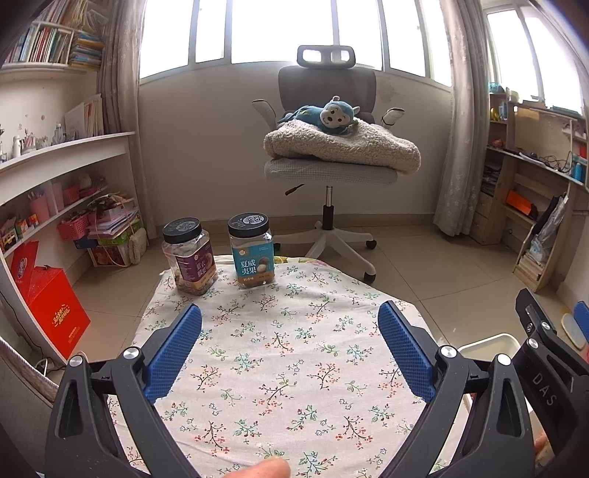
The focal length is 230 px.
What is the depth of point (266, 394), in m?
0.30
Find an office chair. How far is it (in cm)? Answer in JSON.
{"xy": [331, 172], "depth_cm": 70.3}
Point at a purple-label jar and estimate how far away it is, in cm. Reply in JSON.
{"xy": [190, 257], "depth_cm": 46.0}
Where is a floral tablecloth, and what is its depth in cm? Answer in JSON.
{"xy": [280, 353], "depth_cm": 37.3}
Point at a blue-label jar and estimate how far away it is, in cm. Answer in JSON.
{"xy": [252, 252], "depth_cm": 49.6}
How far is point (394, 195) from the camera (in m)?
1.42
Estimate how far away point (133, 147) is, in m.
1.01
